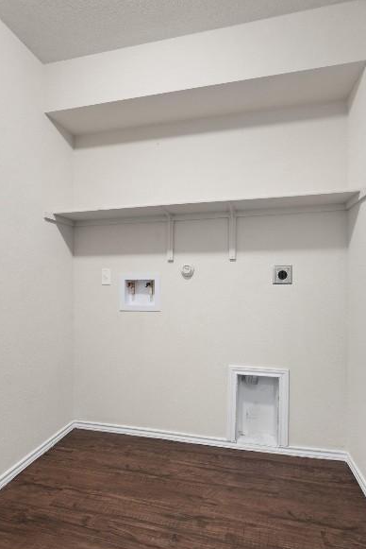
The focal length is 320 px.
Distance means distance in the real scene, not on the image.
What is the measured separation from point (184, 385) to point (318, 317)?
3.68ft

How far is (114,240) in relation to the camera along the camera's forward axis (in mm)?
2695

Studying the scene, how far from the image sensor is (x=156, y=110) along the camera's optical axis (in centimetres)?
242

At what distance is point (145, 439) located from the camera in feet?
8.16

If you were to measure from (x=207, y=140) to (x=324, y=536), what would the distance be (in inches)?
100

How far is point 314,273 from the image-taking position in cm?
238

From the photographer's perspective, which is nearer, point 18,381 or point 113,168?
point 18,381

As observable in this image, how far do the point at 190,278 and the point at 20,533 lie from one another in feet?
6.02

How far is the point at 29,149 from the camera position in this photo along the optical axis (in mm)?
2203

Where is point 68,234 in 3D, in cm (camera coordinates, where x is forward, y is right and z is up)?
(267, -97, 33)

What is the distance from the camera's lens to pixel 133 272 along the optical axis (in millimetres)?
2647

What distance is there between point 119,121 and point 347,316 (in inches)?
88.2

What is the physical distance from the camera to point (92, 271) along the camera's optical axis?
2725 millimetres

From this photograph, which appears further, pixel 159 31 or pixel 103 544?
pixel 159 31

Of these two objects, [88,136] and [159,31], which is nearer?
[159,31]

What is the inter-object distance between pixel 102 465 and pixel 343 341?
6.13 feet

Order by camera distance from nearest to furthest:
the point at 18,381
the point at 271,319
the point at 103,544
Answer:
1. the point at 103,544
2. the point at 18,381
3. the point at 271,319

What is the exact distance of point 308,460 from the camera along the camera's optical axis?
2.27m

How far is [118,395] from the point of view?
8.61 feet

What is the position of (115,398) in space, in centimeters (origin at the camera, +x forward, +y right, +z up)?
(263, -57, -104)

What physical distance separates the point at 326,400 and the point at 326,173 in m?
1.60

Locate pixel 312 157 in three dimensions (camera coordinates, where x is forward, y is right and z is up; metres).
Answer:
(2.40, 0.92, 0.83)

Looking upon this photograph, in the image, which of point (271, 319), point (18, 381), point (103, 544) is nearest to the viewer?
point (103, 544)
